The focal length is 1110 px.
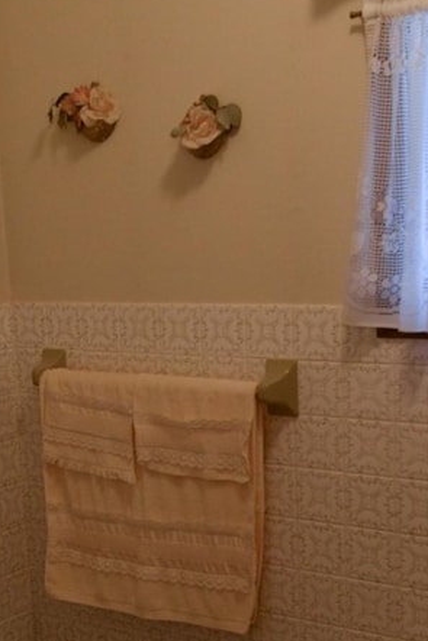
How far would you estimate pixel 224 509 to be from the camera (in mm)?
2420

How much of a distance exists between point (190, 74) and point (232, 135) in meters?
0.17

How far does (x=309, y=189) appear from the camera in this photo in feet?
7.60

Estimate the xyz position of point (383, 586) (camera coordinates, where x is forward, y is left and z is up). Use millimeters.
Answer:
(2296, -356, -557)

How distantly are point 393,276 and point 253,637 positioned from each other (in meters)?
0.90

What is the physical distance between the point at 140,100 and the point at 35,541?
1.13m

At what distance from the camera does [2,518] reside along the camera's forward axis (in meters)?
2.74

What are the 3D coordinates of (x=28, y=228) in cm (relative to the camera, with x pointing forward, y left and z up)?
(274, 46, 22)

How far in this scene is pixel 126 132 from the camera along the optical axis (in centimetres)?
256

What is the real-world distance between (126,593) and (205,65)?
3.96ft

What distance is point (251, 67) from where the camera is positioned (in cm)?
236

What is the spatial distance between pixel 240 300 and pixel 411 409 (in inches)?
17.8

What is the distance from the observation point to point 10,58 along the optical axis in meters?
2.71

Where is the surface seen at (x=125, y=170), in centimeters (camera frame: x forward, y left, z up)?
(257, 20, 34)

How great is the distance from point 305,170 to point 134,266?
490 mm

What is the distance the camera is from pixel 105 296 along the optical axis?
264 centimetres

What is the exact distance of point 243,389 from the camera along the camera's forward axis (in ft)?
7.76

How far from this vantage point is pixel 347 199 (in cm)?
227
